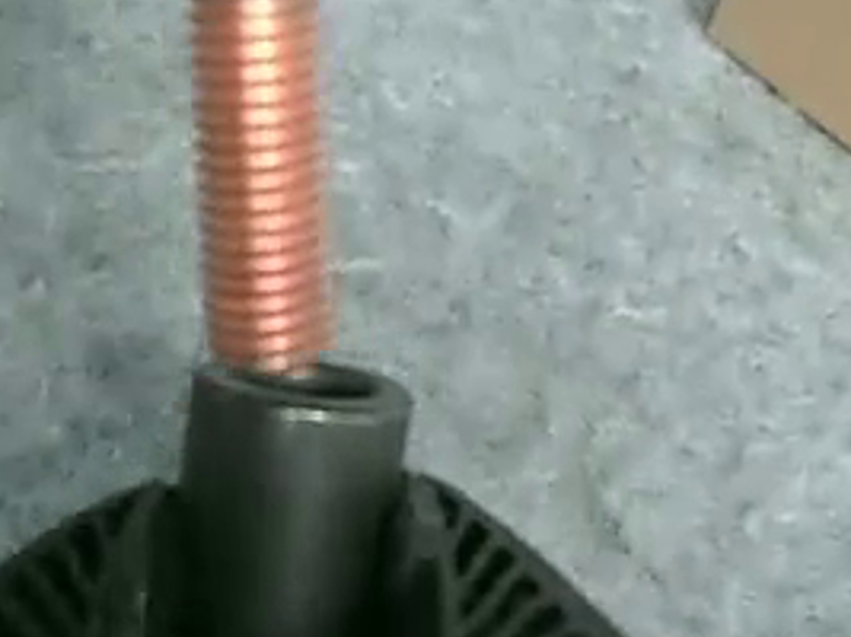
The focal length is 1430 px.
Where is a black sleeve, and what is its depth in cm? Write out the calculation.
Position in the image: (278, 571)
Endpoints: (150, 569), (376, 608)
Apparent size = √((376 - 150)² + (608 - 569)²) = 229 px
Actual size ≈ 1.9 cm
Distance from the camera = focal length × actual size / apparent size = 1430 × 1.9 / 229 = 11.9 cm
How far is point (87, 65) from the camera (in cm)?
25.5
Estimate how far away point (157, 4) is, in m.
0.268
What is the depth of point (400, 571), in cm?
11.8
